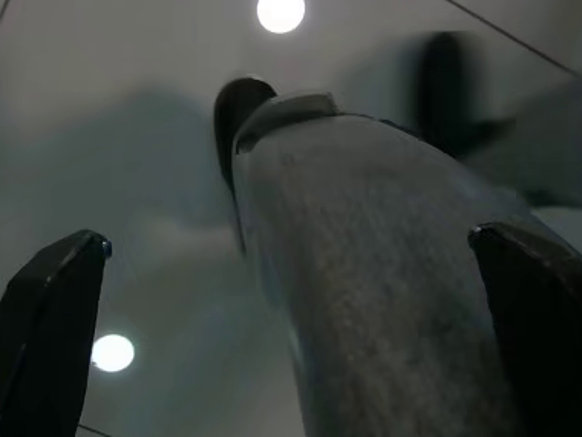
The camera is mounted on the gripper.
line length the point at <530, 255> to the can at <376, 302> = 0.043 metres
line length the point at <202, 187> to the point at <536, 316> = 0.541 metres
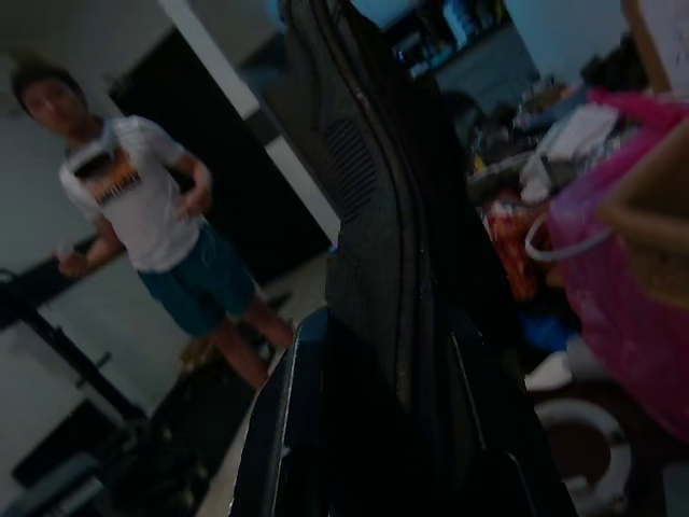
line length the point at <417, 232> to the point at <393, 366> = 0.030 metres
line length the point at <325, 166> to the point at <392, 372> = 0.061 metres
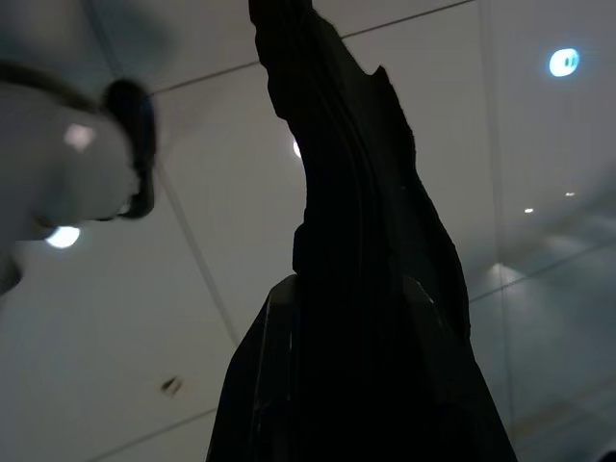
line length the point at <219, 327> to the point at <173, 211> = 0.228 metres
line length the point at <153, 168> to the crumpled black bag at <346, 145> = 0.547 metres
